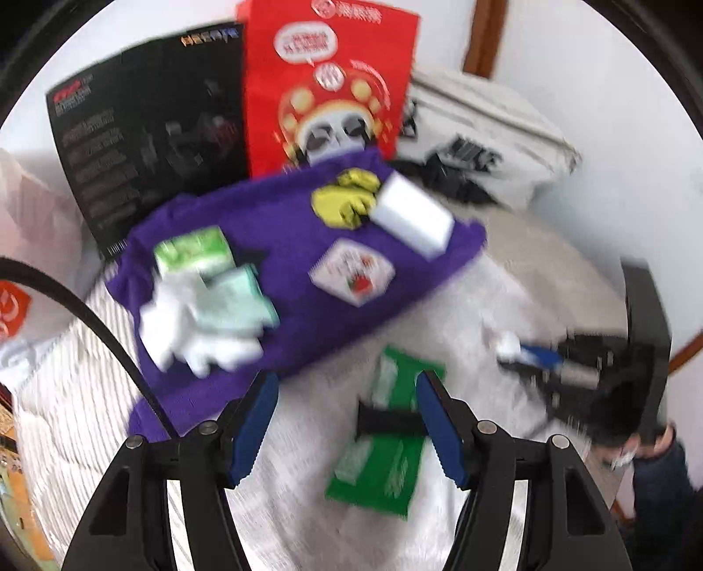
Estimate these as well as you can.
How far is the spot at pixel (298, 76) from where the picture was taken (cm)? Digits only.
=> 22
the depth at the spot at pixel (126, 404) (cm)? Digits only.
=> 16
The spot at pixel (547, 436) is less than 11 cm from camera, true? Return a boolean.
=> False
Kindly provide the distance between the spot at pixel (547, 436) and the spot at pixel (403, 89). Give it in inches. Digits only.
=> 18
